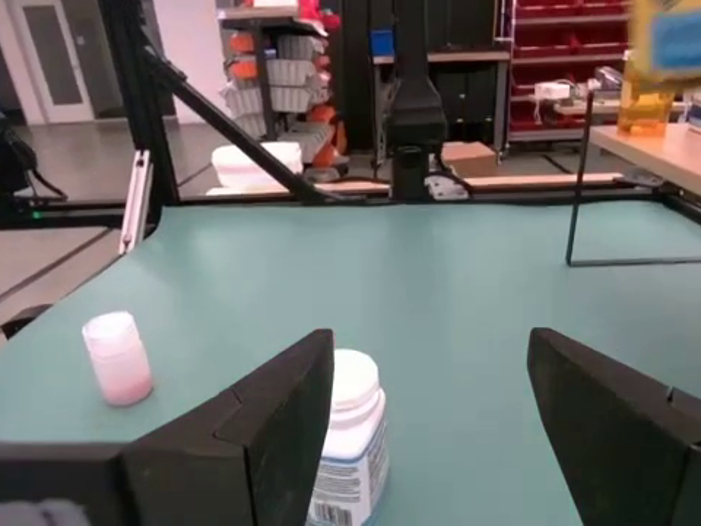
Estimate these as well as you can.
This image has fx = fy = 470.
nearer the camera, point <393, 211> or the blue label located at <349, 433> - the blue label located at <349, 433>
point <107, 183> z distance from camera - 3.33 m
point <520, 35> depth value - 3.57 m
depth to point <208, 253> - 0.57 m
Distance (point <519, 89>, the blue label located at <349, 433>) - 3.88 m
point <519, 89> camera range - 3.58 m
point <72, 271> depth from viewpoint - 2.60 m
